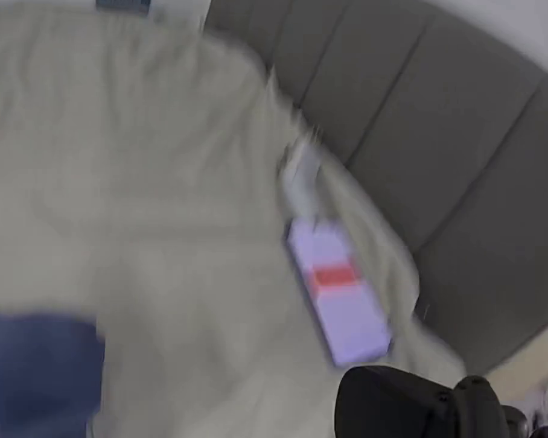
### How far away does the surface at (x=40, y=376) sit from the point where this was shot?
Around 17.0 centimeters.

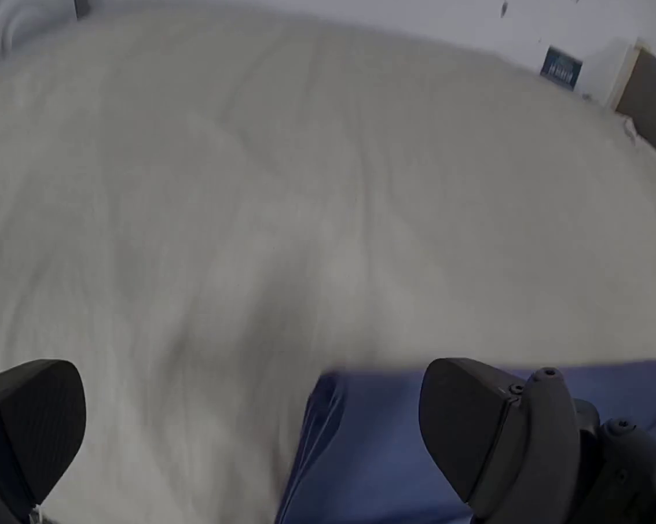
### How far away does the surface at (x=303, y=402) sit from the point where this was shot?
Around 22.4 centimeters.

